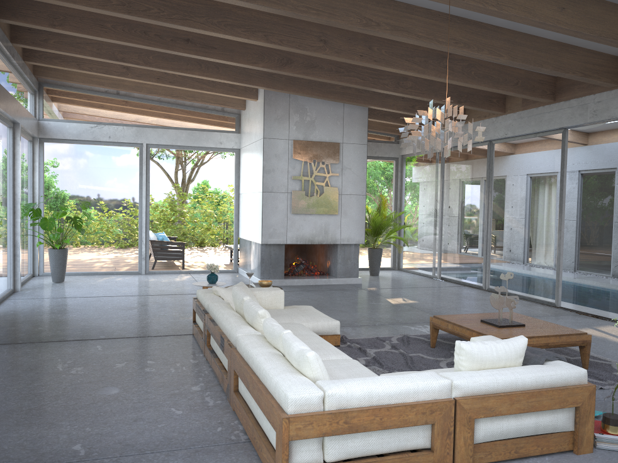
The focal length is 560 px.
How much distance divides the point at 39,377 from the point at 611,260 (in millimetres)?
12178

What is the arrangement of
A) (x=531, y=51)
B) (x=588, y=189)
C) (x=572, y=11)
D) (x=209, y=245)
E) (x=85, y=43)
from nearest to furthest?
(x=572, y=11) → (x=531, y=51) → (x=85, y=43) → (x=209, y=245) → (x=588, y=189)

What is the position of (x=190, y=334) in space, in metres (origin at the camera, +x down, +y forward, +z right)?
(1.16, 6.28, -1.33)

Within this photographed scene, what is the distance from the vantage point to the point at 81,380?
456cm

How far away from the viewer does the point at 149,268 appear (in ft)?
38.1

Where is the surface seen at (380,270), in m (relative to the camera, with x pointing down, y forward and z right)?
(0.92, 13.11, 1.68)

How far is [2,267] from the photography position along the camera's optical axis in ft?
27.3

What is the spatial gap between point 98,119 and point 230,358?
855 centimetres

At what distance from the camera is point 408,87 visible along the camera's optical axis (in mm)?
8929

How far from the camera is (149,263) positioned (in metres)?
11.6

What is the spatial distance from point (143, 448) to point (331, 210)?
24.6 feet

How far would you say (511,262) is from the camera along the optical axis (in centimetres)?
960

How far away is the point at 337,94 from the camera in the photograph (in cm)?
980

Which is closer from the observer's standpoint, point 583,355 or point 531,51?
point 583,355

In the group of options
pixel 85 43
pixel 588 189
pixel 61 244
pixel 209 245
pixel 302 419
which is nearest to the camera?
pixel 302 419

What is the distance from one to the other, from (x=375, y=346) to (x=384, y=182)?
7.84 metres

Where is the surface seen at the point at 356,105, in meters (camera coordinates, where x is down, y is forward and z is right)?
(-2.38, 10.58, 0.90)

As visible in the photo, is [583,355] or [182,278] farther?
[182,278]

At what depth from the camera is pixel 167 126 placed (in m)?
11.5

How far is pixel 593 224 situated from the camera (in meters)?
13.2

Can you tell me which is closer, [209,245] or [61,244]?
[61,244]

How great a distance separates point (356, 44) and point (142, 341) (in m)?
4.58

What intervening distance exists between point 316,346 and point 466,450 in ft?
5.58
